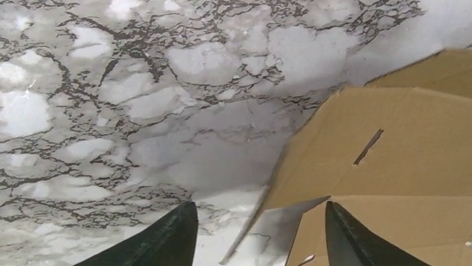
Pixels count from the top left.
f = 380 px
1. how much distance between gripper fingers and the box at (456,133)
0.147 metres
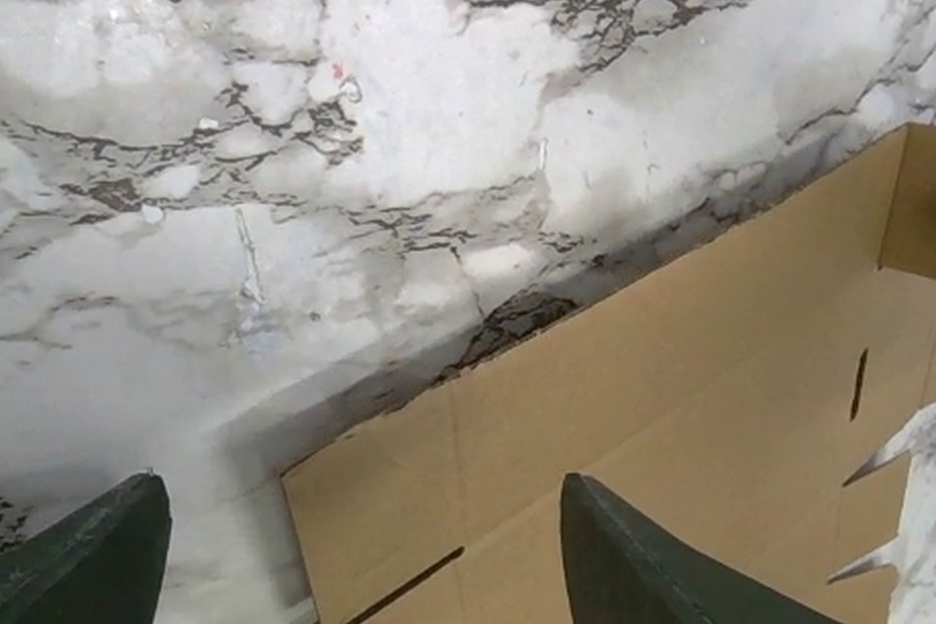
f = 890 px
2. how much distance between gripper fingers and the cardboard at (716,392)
0.140 metres
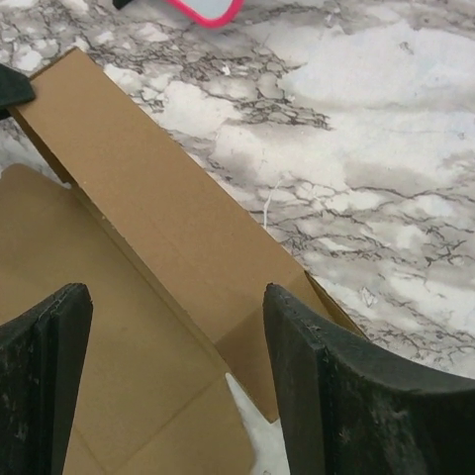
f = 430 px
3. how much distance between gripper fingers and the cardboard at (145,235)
0.040 metres
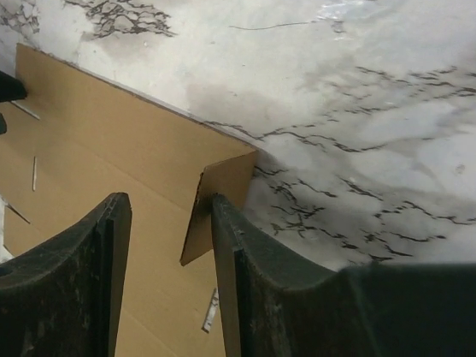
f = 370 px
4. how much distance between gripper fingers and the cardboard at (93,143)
0.107 metres
